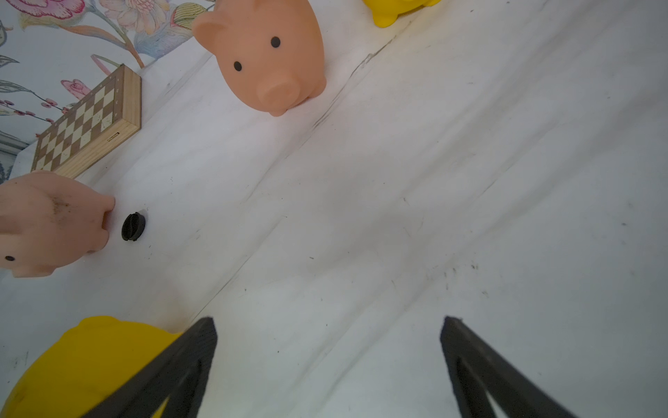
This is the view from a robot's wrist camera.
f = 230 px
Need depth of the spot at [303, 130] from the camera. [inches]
about 10.1 in
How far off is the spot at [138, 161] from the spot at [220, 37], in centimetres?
about 27.4 cm
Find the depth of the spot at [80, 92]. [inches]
about 19.9 in
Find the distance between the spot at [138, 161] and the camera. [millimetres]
about 357 mm
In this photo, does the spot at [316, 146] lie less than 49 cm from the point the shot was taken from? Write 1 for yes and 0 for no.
1
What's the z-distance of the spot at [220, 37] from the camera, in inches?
about 7.3 in
